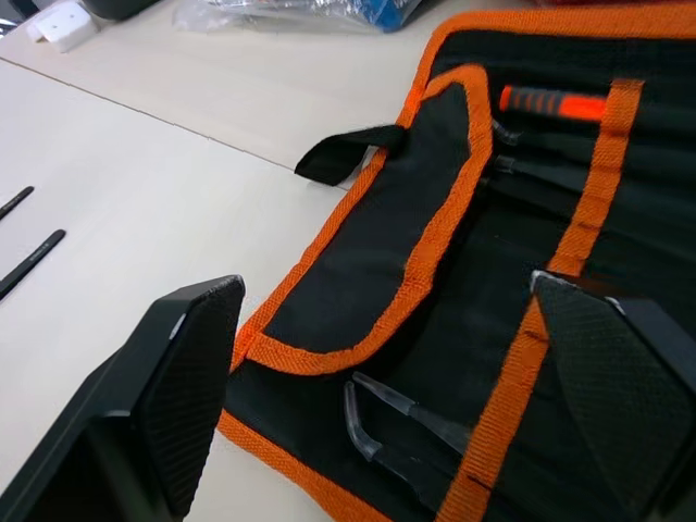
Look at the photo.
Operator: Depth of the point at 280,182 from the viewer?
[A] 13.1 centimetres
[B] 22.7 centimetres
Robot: B
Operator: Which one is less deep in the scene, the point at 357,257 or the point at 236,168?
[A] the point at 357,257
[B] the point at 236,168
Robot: A
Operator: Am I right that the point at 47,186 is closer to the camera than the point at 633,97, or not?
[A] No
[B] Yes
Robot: A
